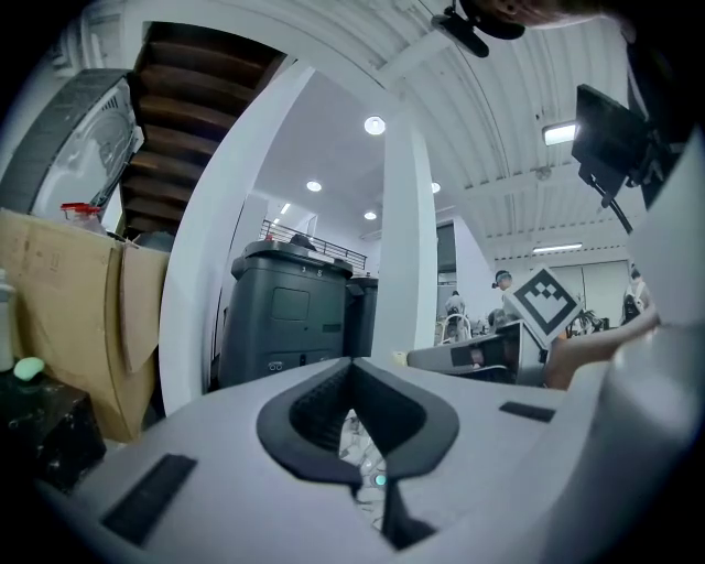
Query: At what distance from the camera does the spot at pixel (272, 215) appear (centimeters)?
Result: 555.5 centimeters
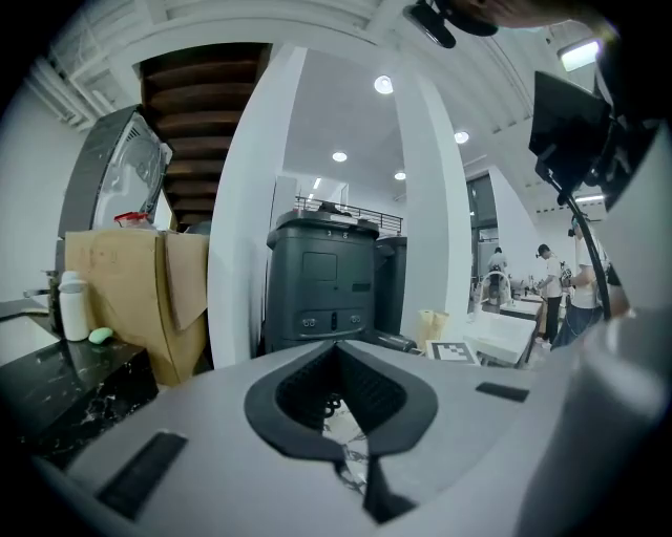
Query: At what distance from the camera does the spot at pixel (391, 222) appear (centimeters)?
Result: 661.6 centimeters
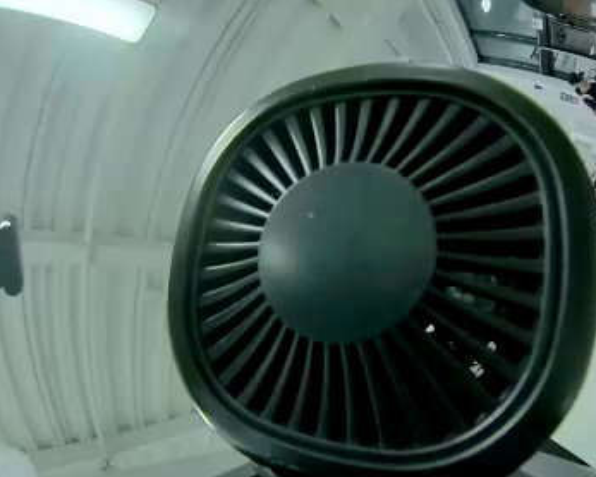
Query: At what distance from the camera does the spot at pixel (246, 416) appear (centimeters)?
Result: 5.9 centimeters
